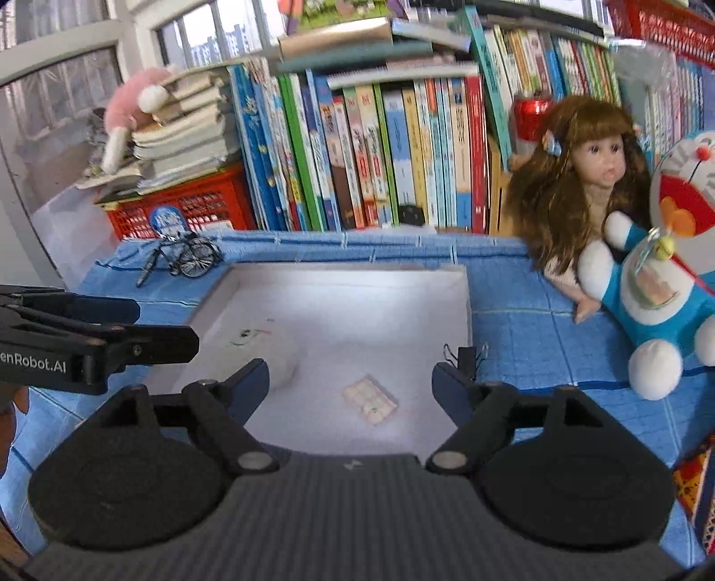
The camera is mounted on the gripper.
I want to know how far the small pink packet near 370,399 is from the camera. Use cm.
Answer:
Around 26.9 centimeters.
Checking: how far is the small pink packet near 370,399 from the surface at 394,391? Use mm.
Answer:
Around 22 millimeters.
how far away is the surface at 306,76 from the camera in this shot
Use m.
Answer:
Around 0.398 meters.
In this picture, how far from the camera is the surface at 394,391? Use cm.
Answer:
Around 27.2 centimeters.
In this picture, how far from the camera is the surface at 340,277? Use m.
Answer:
Around 0.398 meters.
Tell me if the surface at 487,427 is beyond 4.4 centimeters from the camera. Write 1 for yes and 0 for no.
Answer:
1
